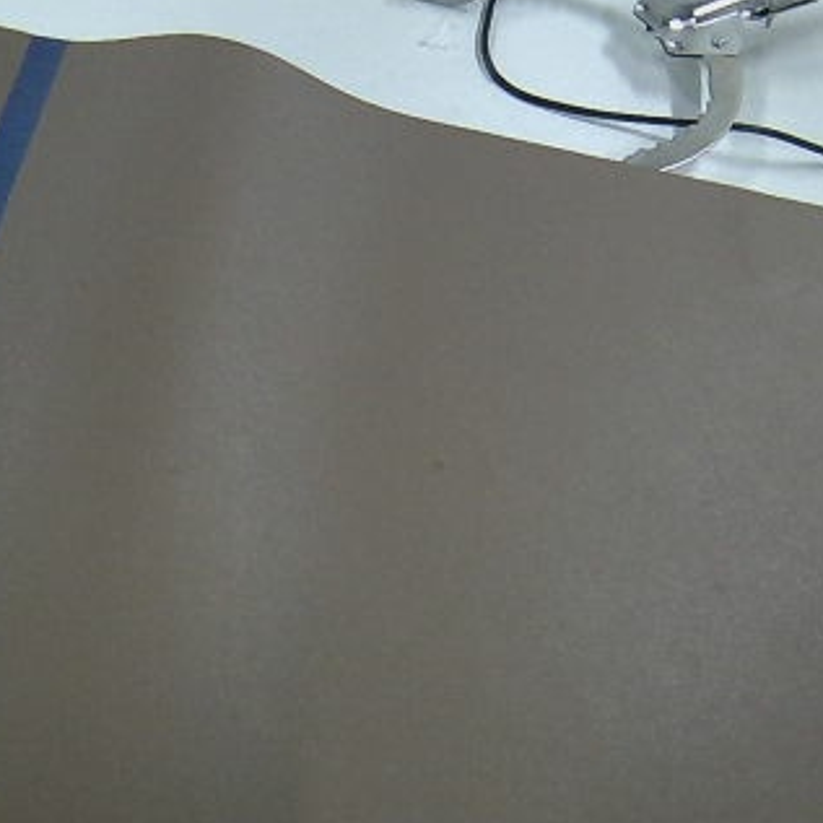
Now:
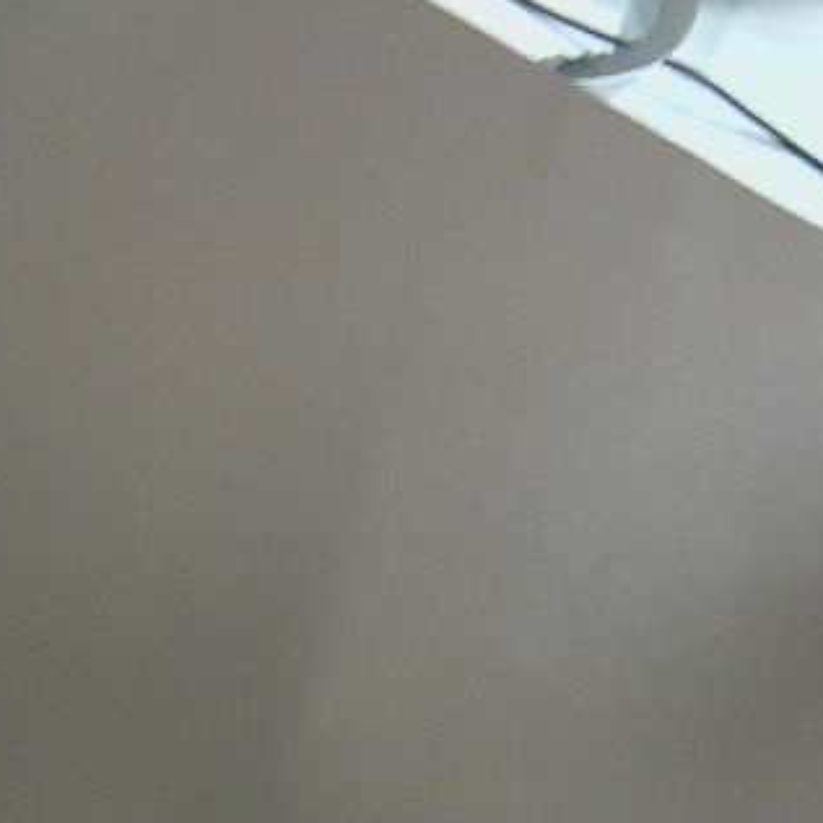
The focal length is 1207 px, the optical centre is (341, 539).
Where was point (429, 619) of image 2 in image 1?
out of view
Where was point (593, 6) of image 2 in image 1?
[639, 97]
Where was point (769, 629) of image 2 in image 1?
out of view
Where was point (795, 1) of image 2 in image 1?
[809, 33]
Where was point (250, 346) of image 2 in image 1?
[584, 515]
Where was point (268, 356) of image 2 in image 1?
[603, 520]
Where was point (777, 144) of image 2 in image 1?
out of view
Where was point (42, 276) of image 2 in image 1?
[389, 511]
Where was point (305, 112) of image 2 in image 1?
[534, 289]
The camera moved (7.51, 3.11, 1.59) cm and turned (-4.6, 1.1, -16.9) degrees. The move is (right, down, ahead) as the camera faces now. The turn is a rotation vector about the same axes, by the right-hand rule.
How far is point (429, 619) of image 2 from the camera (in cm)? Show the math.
Same point in image 1: out of view, so can't triangulate
Estimated depth ≈ 25.8 cm
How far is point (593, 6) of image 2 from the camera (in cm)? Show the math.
Same point in image 1: (639, 97)
Lens distortion: small
Corrected for the turn = (639, 97) rotated by (4.6, -1.1, 16.9) degrees = (756, 94)
Disparity in x = 756 - 593 = 163 px
Pixels from centre = 756 - 341 = 415 px
Depth = (focal length × move right - pixels from centre × move ahead) / disparity = (1207 × 7.51 - 415 × 1.59) / 163 = (9064.57 - 659.85) / 163 = 8404.72 / 163 = 51.6 cm
